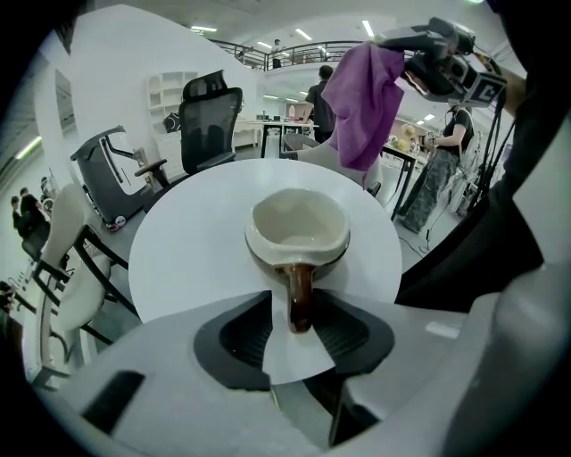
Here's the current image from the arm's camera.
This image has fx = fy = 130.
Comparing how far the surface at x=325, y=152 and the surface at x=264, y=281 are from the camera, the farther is the surface at x=325, y=152.
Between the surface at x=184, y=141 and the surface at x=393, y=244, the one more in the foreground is the surface at x=393, y=244.
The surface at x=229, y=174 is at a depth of 33.7 cm.
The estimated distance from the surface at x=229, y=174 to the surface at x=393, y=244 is 40.7 cm.
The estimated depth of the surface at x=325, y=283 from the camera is 15.0 cm.
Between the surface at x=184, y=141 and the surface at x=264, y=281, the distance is 117.3 cm.
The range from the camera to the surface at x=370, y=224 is 23.0 cm.
